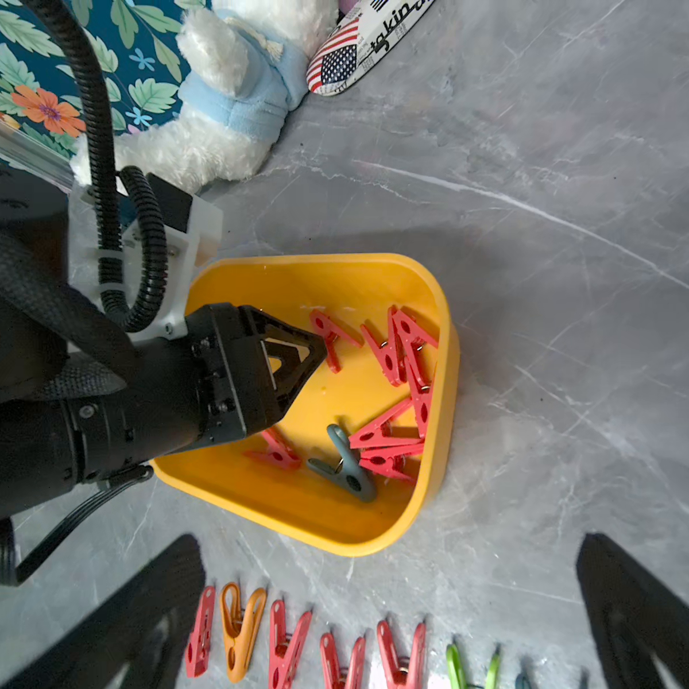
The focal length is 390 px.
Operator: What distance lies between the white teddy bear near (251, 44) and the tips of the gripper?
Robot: 38.3 cm
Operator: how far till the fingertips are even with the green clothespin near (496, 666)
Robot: 5.4 cm
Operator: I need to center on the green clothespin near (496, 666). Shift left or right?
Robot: Right
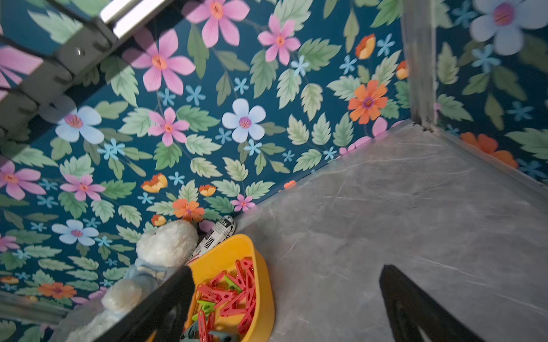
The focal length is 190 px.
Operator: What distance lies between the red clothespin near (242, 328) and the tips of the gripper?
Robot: 28.2 cm
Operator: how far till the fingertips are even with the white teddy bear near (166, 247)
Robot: 22.9 cm
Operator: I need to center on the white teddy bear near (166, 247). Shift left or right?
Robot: Left
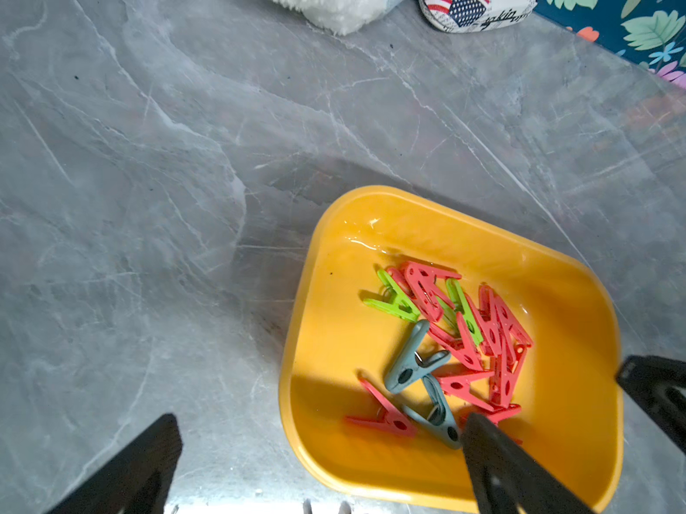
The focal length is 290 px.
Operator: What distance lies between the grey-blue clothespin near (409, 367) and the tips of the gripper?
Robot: 14.1 cm
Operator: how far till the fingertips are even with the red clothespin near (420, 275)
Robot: 14.0 cm
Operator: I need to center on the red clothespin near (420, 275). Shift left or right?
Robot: Right
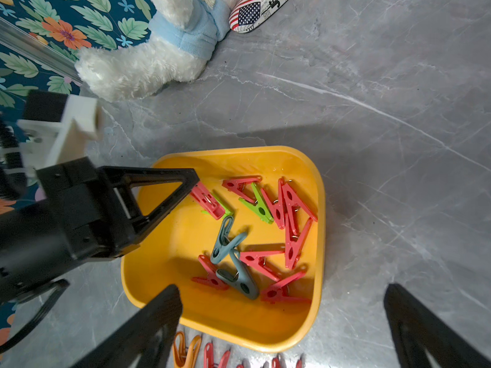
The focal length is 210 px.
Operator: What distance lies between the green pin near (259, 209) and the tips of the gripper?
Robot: 16.5 cm
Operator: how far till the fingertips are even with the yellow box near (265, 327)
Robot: 5.0 cm
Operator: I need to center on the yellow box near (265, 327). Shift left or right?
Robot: Left
